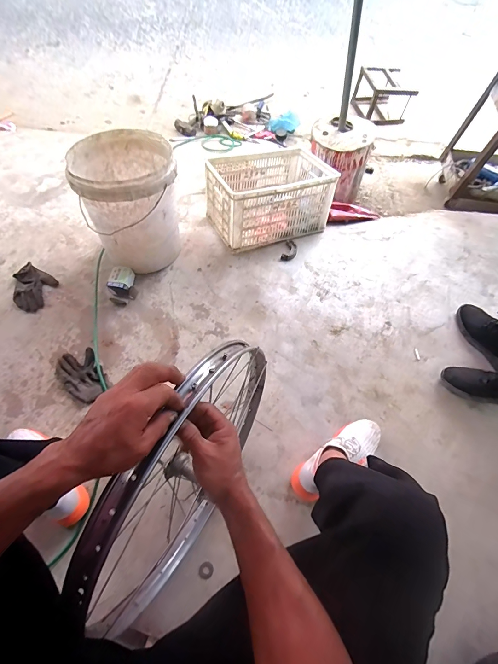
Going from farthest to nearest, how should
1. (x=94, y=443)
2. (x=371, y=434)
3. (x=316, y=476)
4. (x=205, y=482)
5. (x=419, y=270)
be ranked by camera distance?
(x=419, y=270), (x=371, y=434), (x=316, y=476), (x=205, y=482), (x=94, y=443)

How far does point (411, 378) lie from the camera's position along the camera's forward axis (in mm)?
1014

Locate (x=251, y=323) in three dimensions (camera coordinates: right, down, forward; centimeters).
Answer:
(1.0, -3.0, 110.6)

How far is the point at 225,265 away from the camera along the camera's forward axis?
1.242 meters

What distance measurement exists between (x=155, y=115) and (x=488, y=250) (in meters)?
2.032

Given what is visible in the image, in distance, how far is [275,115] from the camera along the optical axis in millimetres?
2121

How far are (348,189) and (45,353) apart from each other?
58.02 inches

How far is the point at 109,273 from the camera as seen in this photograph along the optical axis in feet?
3.785

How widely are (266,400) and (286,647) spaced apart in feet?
2.156

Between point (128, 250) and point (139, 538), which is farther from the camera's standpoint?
point (128, 250)

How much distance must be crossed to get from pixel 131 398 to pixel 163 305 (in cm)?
81.0

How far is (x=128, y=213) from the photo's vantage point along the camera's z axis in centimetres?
98.1

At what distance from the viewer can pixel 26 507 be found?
316mm

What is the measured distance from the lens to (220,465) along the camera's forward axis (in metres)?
0.407

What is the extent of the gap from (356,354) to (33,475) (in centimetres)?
91.8

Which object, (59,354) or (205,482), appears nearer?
(205,482)

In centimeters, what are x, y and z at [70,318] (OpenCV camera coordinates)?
(-58.5, -4.3, 108.4)

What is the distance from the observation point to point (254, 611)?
1.124 ft

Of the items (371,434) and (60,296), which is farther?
(60,296)

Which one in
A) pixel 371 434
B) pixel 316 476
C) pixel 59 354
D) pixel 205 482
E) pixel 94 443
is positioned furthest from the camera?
pixel 59 354

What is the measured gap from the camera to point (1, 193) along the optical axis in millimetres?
1363

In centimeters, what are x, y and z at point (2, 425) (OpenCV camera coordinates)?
(-66.2, 25.0, 88.8)

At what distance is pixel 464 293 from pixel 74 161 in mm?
1376
